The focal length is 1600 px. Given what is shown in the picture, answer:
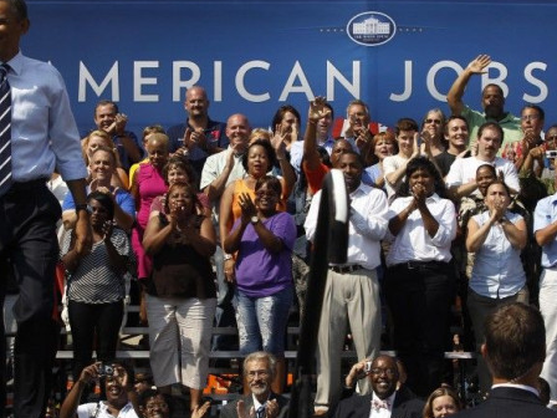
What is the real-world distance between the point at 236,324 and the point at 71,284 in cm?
145

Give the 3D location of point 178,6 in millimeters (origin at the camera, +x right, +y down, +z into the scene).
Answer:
(-900, -1816, 14376)

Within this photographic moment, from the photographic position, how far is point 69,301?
12295mm

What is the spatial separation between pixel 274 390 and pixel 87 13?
4.20 m

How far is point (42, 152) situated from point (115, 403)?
4.86m

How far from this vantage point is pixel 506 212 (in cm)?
1293

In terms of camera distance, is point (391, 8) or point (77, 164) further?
point (391, 8)

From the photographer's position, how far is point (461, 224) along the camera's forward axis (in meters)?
13.1

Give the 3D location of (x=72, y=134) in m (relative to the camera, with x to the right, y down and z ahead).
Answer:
(-0.97, -0.35, 7.53)

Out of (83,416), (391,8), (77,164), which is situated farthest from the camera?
(391,8)

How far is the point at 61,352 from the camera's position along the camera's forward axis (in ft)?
41.5

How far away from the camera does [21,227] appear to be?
24.0ft

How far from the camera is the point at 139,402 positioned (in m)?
11.8

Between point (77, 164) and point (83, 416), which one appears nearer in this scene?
point (77, 164)

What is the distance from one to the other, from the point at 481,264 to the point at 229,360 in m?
2.23

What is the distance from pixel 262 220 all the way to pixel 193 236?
0.62m

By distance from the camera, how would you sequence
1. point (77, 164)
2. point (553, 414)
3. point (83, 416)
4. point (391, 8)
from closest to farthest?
point (553, 414)
point (77, 164)
point (83, 416)
point (391, 8)

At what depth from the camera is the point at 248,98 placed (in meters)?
14.2

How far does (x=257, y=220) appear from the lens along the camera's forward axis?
12.5m

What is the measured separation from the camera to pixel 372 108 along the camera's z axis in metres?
14.1

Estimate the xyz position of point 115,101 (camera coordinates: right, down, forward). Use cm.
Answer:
(-145, -95, 1416)

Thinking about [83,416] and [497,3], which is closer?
[83,416]

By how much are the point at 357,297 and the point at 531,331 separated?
6557 millimetres
